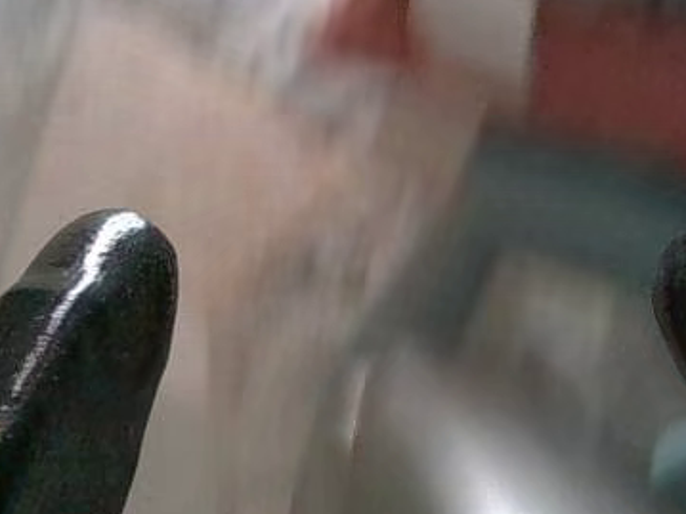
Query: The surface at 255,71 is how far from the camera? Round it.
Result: It's 81 centimetres away.
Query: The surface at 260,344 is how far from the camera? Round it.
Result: It's 67 centimetres away.
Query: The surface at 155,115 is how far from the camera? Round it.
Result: It's 77 centimetres away.
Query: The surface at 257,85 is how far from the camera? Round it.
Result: It's 80 centimetres away.
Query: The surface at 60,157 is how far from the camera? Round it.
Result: It's 74 centimetres away.
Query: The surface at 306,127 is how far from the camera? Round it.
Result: It's 79 centimetres away.
